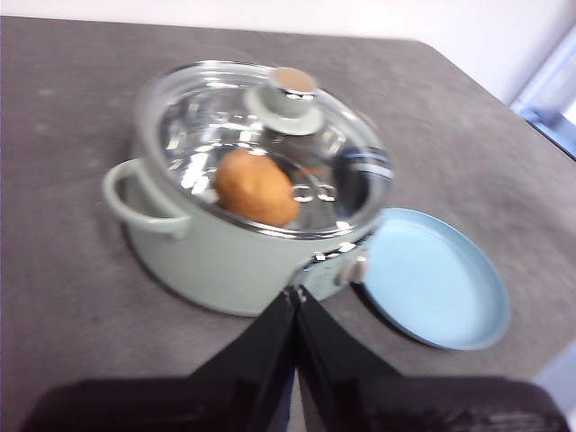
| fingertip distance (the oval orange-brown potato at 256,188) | 254 mm |
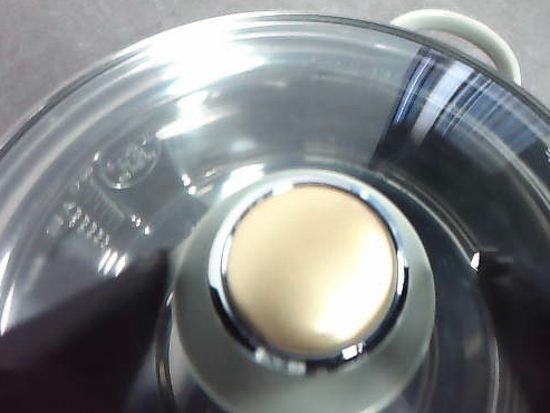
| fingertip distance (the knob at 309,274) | 16 mm |
